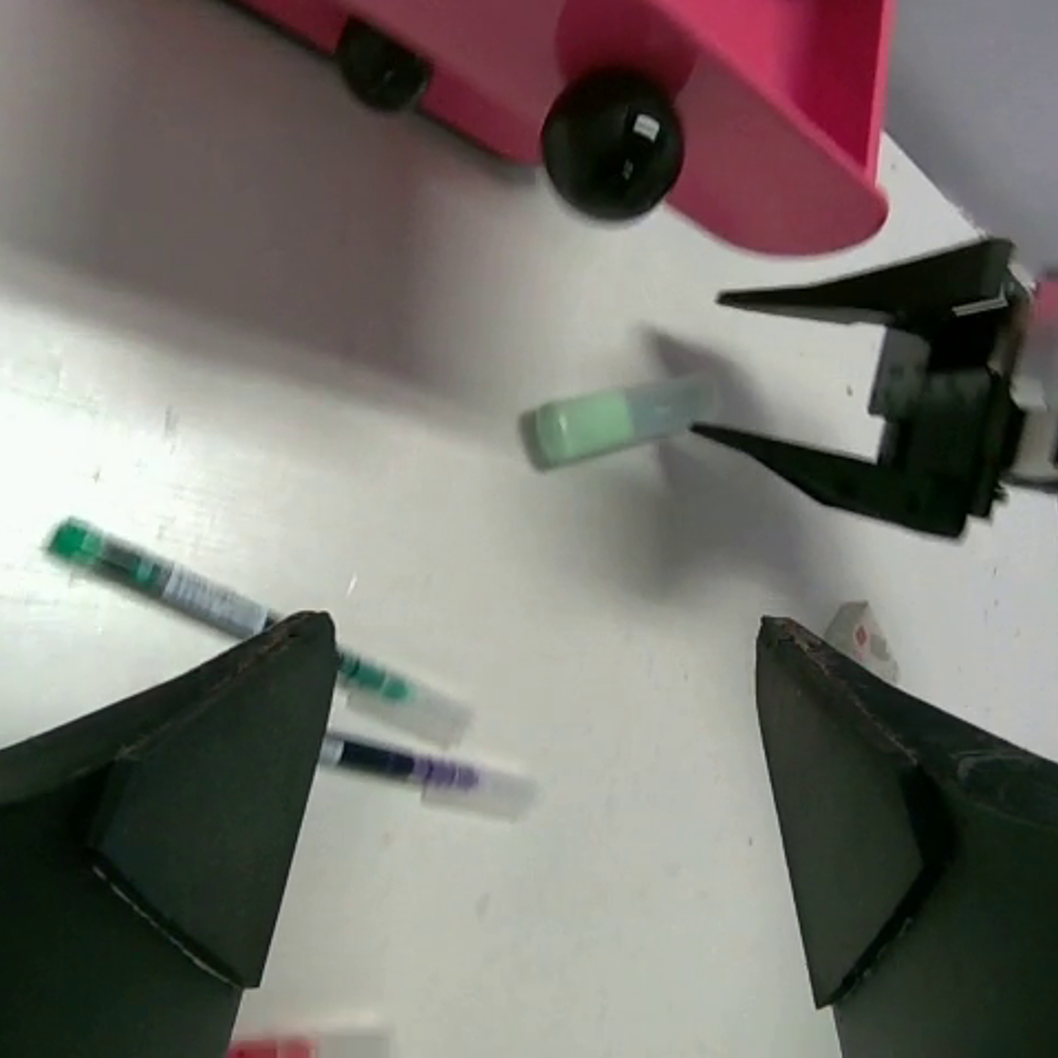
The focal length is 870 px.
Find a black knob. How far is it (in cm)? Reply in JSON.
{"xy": [611, 142], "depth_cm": 17.1}
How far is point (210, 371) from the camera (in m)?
0.258
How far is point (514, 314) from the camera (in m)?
0.346
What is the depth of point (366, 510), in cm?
29.0
